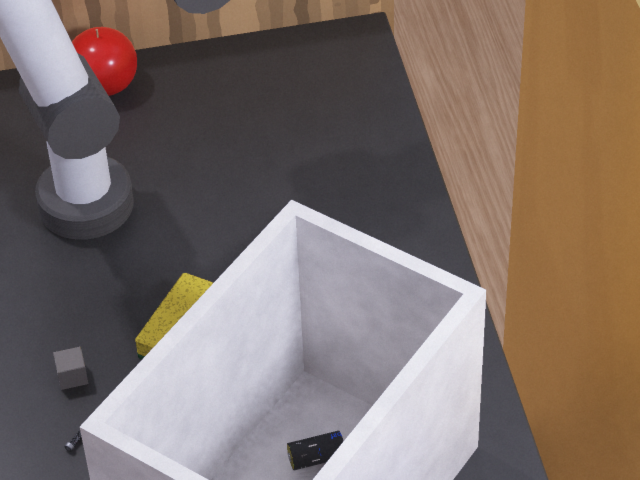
Input: What's the camera depth reading for the block seen at (70, 368)? Use m. Leave out the unit.
Output: 1.81
Input: Which is further off, the point at (128, 79) or the point at (389, 267)?
Output: point at (128, 79)
Input: Work out whether the battery seen at (313, 450) or the point at (129, 138) is the more distant one.
Output: point at (129, 138)
Input: Estimate the distance between the camera and the point at (433, 410). Use m. Leave out the unit.
Output: 1.61
Input: What's the distance from my viewpoint to the point at (481, 162)? Use m. Leave out the unit.
Output: 3.23
Input: depth of the point at (553, 168)
Use m. Leave out the unit.
Output: 2.25
Input: I want to know how far the point at (514, 148) is from the camera. Use m. Leave out the unit.
Output: 3.25
Input: Next, the distance between the block seen at (70, 368) and the battery seen at (313, 450). Use m. Leave out the unit.
Output: 0.25
